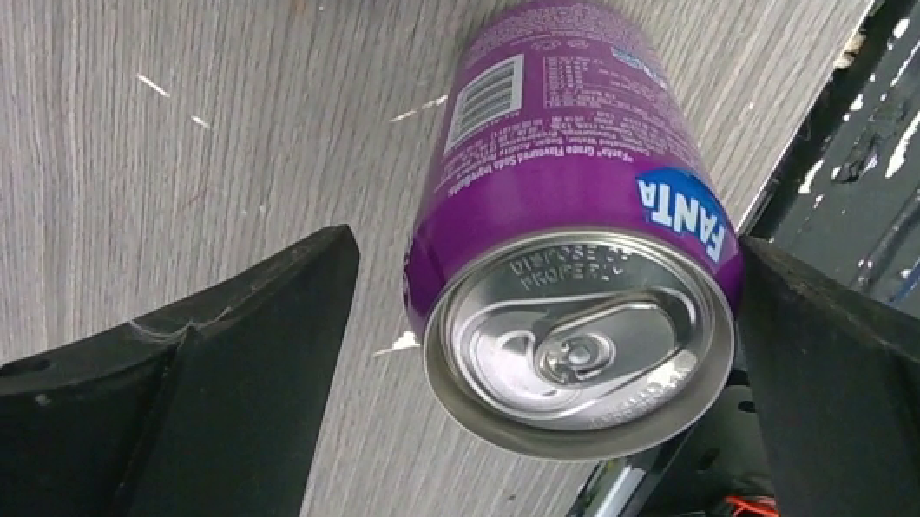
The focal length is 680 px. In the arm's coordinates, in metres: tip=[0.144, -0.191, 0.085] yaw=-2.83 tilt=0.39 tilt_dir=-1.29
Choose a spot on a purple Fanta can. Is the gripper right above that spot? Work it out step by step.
Purple Fanta can: pixel (570, 250)
Spot straight below the gripper: (541, 243)
Error right in the image ≈ 0.005 m
Error up in the image ≈ 0.023 m
Image right, in the arm's axes = (cos(yaw), sin(yaw)) = (cos(-2.83), sin(-2.83)) = (-0.952, -0.307)
Image up, in the arm's axes = (-sin(yaw), cos(yaw)) = (0.307, -0.952)
Move = error right × image right + error up × image up = 0.005 × (-0.952, -0.307) + 0.023 × (0.307, -0.952) = (0.002, -0.023) m
New position = tip + move = (0.144, -0.191) + (0.002, -0.023) = (0.146, -0.214) m
Distance to move = √(0.002² + (-0.023)²) = 0.023 m
Lined up (within 0.02 m)? 0.023 ≥ 0.02, so no
